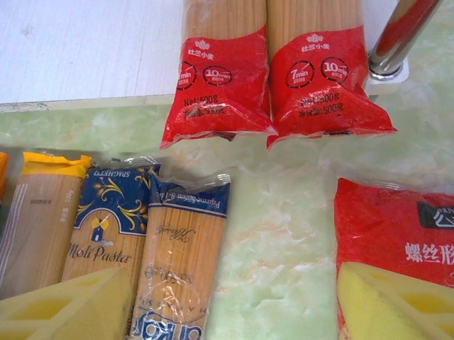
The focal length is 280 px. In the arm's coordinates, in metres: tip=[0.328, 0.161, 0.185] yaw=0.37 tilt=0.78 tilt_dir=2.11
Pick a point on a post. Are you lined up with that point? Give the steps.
Post: pixel (397, 35)
Spot straight below the gripper: (264, 269)
Error right in the picture ≈ 0.104 m
Error up in the picture ≈ 0.146 m
Picture right, in the arm's axes = (cos(yaw), sin(yaw)) = (cos(0.37), sin(0.37)) = (0.932, 0.362)
Picture up, in the arm's axes = (-sin(yaw), cos(yaw)) = (-0.362, 0.932)
Move = error right × picture right + error up × picture up = 0.104 × (0.932, 0.362) + 0.146 × (-0.362, 0.932) = (0.044, 0.174) m
Target = tip + move = (0.328, 0.161) + (0.044, 0.174) = (0.372, 0.335) m
Length of the move = √(0.044² + 0.174²) = 0.179 m
Lined up (within 0.02 m)? 0.179 ≥ 0.02, so no
